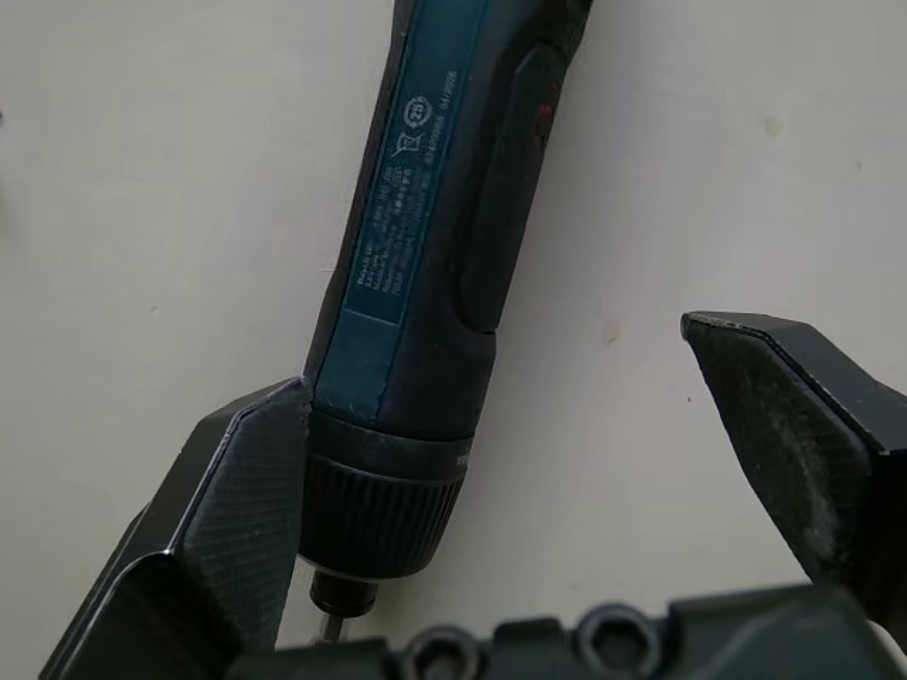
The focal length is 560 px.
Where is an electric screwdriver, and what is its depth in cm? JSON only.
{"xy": [401, 357], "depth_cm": 10.6}
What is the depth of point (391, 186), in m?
0.105
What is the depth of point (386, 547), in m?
0.111
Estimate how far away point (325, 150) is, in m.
0.127
